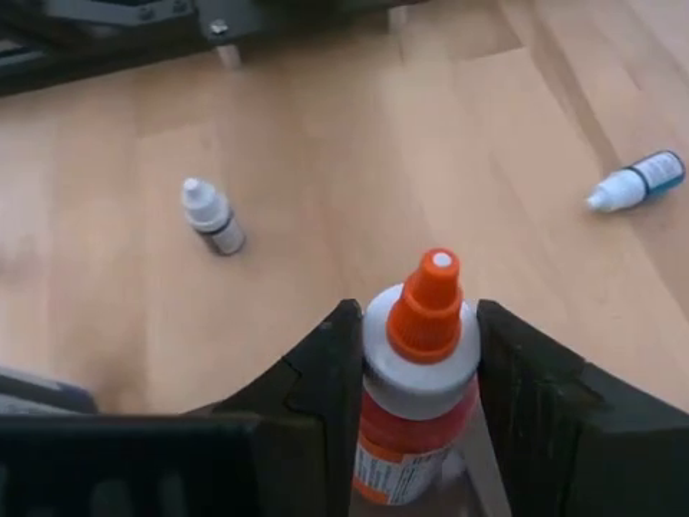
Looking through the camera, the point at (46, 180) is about 10.5 inches away.
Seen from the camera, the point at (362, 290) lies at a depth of 8.6 inches.
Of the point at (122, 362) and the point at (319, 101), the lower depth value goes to the point at (122, 362).
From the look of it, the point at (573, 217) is 8.8 inches from the camera.
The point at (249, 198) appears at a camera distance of 9.8 inches.
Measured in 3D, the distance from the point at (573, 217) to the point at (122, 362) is 8.8 inches.
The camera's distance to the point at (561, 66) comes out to 10.4 inches.
